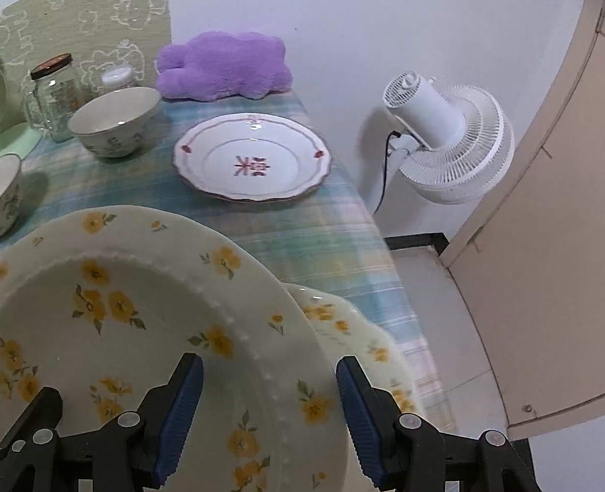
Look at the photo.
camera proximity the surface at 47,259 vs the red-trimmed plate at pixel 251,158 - the surface at 47,259
